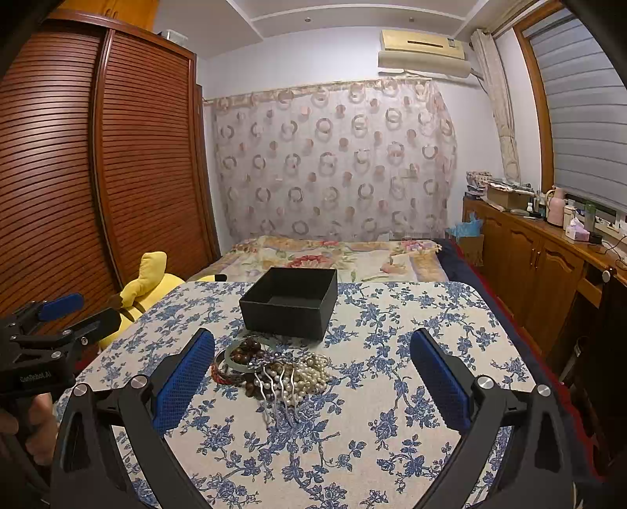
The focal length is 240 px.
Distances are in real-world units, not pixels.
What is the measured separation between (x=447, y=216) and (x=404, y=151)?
2.444ft

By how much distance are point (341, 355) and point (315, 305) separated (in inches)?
5.20

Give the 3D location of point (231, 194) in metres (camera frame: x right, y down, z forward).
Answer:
(-0.820, -0.704, 2.280)

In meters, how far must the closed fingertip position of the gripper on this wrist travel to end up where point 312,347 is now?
0.214

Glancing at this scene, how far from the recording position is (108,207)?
0.678 meters

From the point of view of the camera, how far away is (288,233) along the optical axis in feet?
7.700

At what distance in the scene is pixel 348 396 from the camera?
24.2cm

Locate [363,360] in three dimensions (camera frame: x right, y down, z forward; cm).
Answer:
(6.7, 12.5, 29.1)

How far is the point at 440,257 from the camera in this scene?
1.226m

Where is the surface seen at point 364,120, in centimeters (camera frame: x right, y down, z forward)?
(45.9, -128.2, 183.5)

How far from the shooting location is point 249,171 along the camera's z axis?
7.096ft

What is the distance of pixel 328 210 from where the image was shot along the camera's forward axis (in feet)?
7.246

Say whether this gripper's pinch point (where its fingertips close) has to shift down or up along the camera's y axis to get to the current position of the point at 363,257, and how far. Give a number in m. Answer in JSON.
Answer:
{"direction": "up", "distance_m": 0.075}

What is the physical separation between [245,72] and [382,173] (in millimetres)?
1720

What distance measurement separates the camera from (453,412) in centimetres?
6.2

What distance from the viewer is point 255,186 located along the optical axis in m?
2.213

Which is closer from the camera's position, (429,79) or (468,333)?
(468,333)

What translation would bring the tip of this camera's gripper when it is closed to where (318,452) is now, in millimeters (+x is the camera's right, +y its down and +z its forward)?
(4, 143, 50)

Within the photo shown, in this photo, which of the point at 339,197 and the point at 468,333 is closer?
the point at 468,333

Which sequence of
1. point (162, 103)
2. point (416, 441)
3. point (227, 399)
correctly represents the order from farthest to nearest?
point (162, 103) → point (227, 399) → point (416, 441)

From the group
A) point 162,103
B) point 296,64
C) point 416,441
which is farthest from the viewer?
point 296,64

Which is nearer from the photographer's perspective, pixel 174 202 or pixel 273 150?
pixel 174 202

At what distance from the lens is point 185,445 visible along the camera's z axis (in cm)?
17.7

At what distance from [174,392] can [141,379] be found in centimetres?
1.4

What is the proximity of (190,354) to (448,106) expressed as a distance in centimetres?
251.4

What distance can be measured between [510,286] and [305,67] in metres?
2.478

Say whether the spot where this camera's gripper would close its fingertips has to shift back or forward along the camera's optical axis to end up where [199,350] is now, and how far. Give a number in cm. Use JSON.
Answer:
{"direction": "back", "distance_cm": 3.3}
